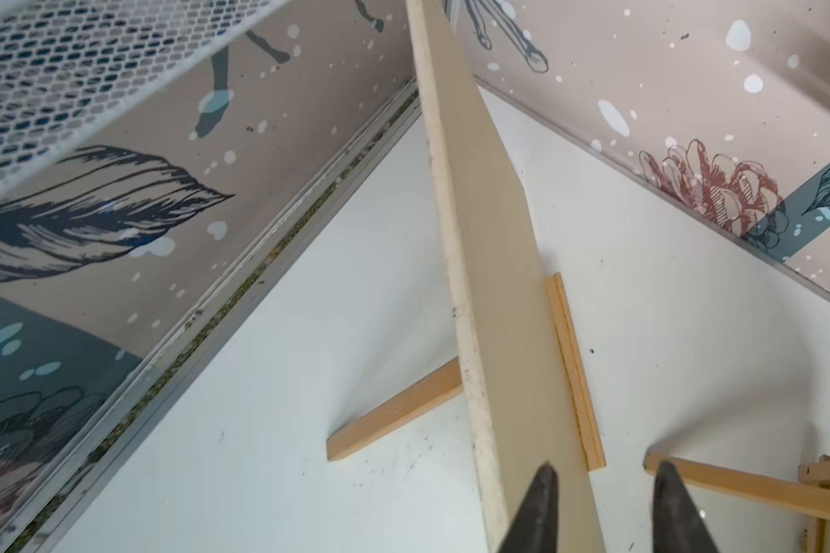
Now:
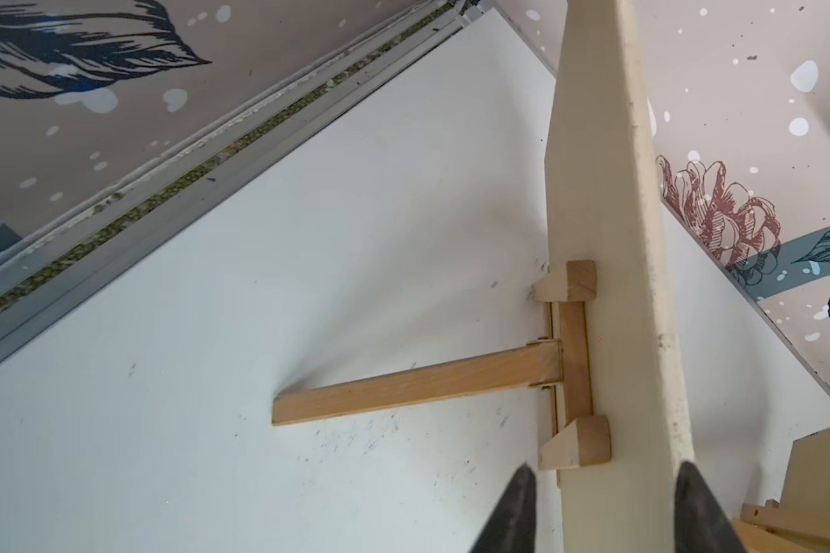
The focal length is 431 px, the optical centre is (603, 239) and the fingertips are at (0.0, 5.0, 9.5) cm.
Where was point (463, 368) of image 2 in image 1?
[434, 377]
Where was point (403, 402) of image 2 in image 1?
[403, 418]
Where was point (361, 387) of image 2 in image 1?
[375, 413]
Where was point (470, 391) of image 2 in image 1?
[438, 396]
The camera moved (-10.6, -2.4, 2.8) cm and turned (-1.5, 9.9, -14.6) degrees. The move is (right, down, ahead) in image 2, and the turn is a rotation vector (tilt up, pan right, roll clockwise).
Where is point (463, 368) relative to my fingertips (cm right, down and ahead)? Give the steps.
In image 1: (434, 377)
Lens distortion: small
Corrected for the turn = (434, 377) rotated by (1.5, -9.9, 14.6) degrees = (311, 316)
Disparity in x = 311 - 463 = -152 px
Pixels from centre = 311 - 603 = -292 px
Depth = (focal length * move right - pixels from centre * move ahead) / disparity = (431 * (-10.6) - (-292) * 2.8) / (-152) = (-4568.6 - (-817.6)) / (-152) = -3751 / (-152) = 24.7 cm
Right of the camera: about -8.1 cm
Down from the camera: about 7.0 cm
Offset = (right, down, depth) - fingertips = (-8.1, 7.0, 24.7) - (0.0, 5.0, 9.5) = (-8.1, 2.0, 15.2) cm
Between the fingers? no
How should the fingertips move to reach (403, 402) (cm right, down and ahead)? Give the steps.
In image 1: (403, 418)
Lens distortion: small
Corrected for the turn = (403, 418) rotated by (1.5, -9.9, 14.6) degrees = (263, 353)
Disparity in x = 263 - 403 = -140 px
Pixels from centre = 263 - 603 = -340 px
Depth = (focal length * move right - pixels from centre * move ahead) / disparity = (431 * (-10.6) - (-340) * 2.8) / (-140) = (-4568.6 - (-952)) / (-140) = -3616.6 / (-140) = 25.8 cm
Right of the camera: about -12.0 cm
Down from the camera: about 9.2 cm
Offset = (right, down, depth) - fingertips = (-12.0, 9.2, 25.8) - (0.0, 5.0, 9.5) = (-12.0, 4.2, 16.3) cm
Between the fingers? no
